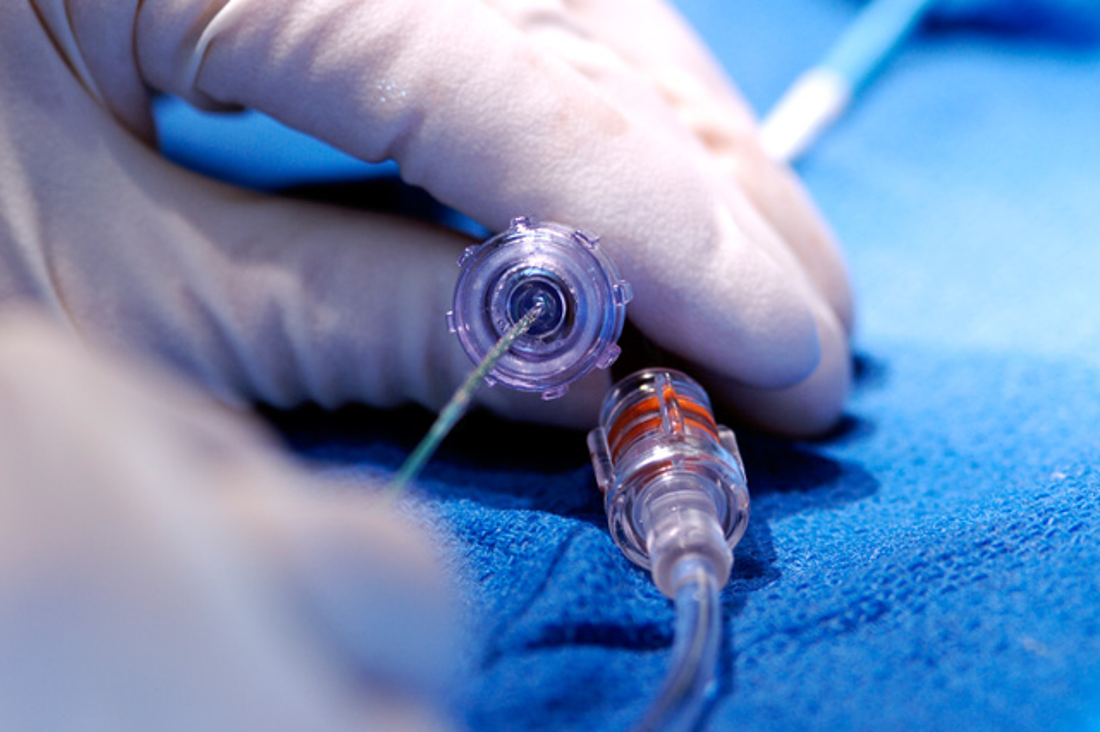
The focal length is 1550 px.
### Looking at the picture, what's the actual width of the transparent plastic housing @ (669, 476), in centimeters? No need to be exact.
Roughly 1 cm

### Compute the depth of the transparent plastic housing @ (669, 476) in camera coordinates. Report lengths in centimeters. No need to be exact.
Roughly 10 cm

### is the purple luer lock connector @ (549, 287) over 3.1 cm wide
No

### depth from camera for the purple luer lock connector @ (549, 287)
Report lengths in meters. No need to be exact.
Roughly 0.11 m

